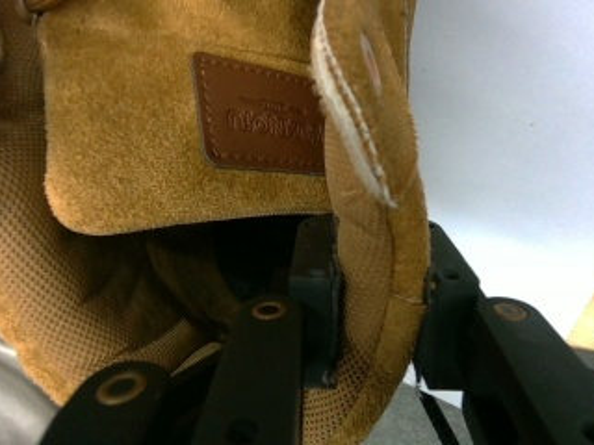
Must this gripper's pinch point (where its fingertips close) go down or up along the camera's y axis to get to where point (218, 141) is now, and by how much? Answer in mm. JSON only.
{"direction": "up", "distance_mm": 27}

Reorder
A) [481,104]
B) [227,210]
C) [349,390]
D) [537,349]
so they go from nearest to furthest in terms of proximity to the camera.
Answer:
[537,349], [349,390], [227,210], [481,104]

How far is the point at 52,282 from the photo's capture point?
0.294ft

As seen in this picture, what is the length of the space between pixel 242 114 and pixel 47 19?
0.05 meters

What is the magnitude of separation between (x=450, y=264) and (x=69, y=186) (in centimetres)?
8.3

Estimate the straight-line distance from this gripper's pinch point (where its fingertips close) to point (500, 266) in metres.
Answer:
0.13

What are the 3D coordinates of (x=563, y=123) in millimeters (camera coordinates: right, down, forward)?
(127, -47, 181)

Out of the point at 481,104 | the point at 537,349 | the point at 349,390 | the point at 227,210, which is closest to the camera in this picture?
the point at 537,349

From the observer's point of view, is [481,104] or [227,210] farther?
[481,104]

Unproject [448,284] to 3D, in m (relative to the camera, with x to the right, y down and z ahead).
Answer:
(0.029, 0.012, 0.074)

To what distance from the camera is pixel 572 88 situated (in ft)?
0.58

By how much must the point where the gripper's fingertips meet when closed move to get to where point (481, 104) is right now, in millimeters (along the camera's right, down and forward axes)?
(69, -63, 74)

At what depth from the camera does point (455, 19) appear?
176 mm

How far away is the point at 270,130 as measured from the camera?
100 millimetres

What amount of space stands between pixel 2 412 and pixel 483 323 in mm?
350

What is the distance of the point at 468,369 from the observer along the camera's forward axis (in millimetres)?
74

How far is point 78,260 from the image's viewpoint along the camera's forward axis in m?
0.11

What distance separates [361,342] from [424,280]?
18 millimetres

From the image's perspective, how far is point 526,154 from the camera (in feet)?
0.62

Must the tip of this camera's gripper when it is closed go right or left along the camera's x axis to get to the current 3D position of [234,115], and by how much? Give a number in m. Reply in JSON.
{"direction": "left", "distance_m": 0.035}

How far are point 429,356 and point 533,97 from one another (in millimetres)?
158

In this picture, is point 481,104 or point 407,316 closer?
point 407,316

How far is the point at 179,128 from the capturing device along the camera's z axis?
103 millimetres

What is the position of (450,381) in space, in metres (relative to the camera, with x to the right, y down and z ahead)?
(0.031, 0.032, 0.080)

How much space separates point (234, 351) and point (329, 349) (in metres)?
0.02

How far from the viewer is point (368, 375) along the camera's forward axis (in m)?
0.08

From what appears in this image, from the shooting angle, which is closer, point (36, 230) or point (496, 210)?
point (36, 230)
